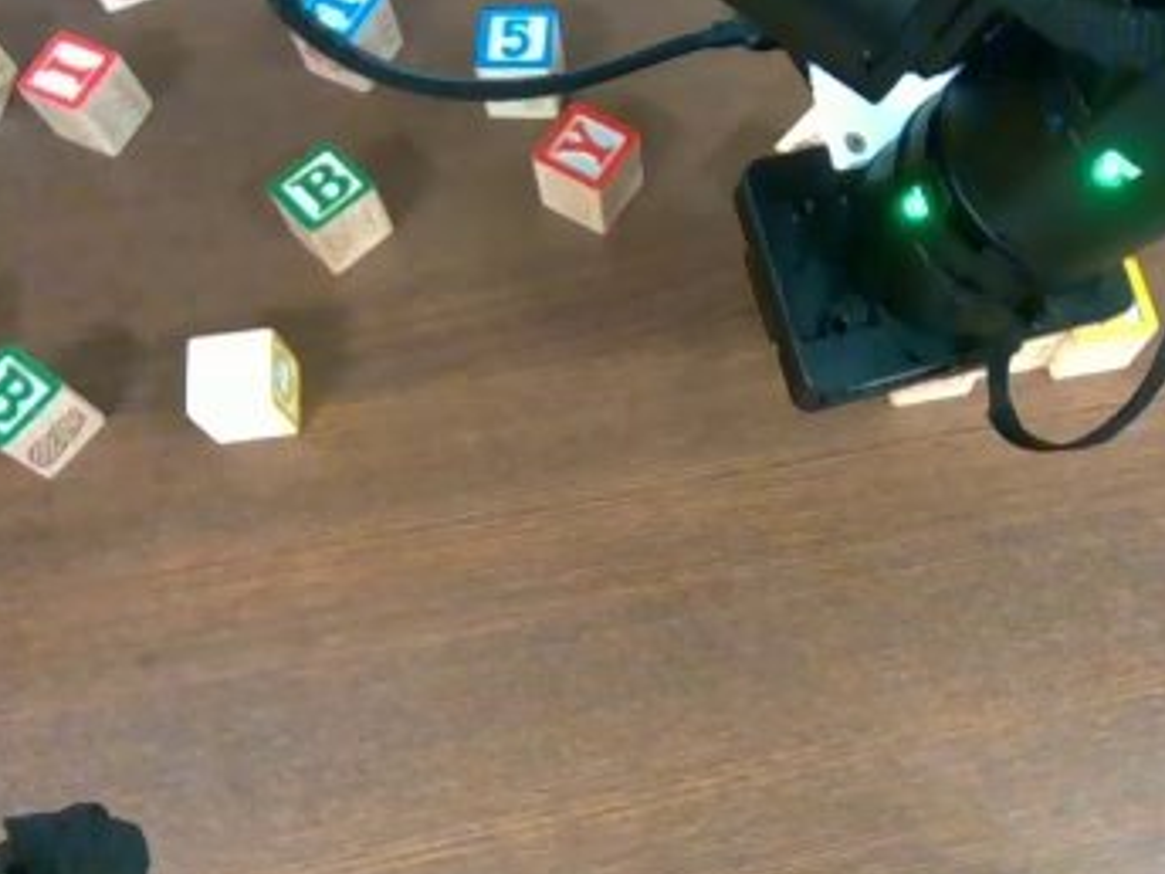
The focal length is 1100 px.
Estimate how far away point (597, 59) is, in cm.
46.0
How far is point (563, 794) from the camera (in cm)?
36.0
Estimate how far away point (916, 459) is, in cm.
39.8
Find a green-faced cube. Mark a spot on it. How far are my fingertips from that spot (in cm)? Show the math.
Where the fingertips would meet: at (675, 861), depth ~ 9.5 cm
Green-faced cube: at (326, 198), depth ~ 40.3 cm
Forward = object depth - fingertip depth = 40.3 - 9.5 = 30.8 cm
Right of the fingertips ~ -13.1 cm
Down from the fingertips ~ -13.4 cm
Straight-line distance = sqrt(forward**2 + right**2 + down**2) = sqrt(30.8**2 + (-13.1)**2 + (-13.4)**2) = 36.1 cm
